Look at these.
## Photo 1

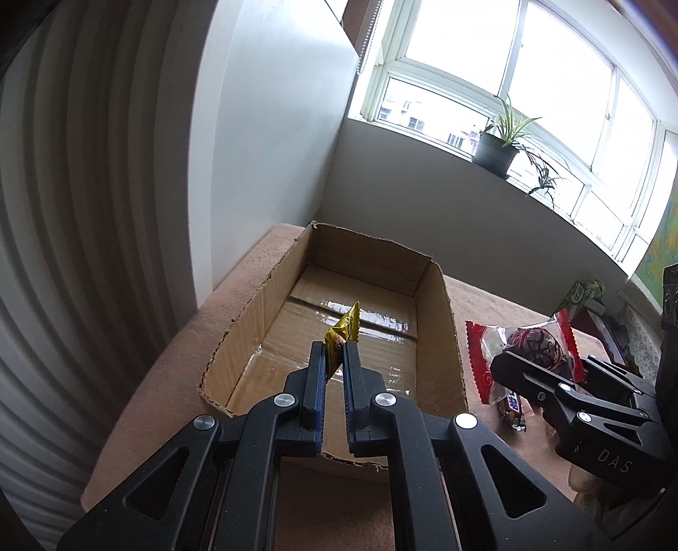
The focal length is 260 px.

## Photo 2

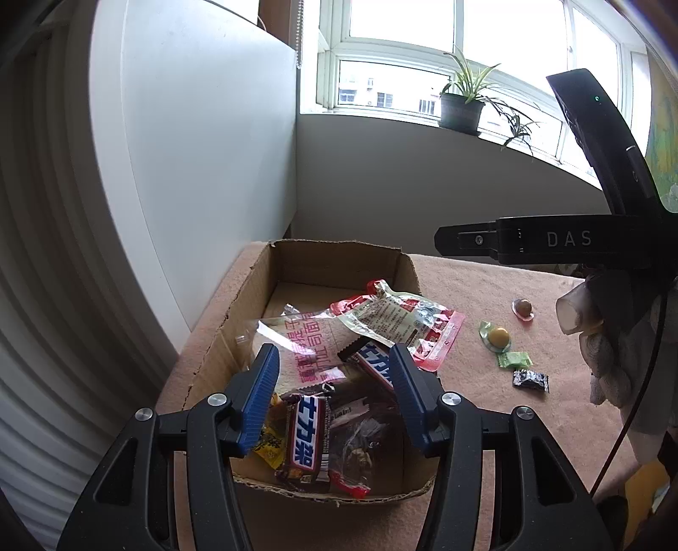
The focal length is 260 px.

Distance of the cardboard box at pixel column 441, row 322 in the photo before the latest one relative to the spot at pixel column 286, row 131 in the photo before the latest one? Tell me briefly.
roughly 32.6 cm

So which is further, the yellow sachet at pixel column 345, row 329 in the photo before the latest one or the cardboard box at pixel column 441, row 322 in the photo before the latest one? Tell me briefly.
The cardboard box, it's more distant.

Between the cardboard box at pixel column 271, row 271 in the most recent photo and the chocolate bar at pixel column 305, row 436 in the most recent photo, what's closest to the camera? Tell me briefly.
The chocolate bar is the nearer one.

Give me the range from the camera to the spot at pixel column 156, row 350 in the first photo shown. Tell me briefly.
Approximately 33.7 cm.

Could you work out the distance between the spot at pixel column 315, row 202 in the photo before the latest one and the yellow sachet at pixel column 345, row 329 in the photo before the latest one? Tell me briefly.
They're about 66.4 cm apart.

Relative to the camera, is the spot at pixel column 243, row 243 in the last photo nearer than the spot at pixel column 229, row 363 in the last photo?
no

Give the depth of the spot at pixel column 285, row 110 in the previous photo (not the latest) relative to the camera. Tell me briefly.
I'd estimate 29.4 cm.

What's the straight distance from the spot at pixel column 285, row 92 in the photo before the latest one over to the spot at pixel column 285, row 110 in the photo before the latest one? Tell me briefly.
Estimated: 3.1 cm.

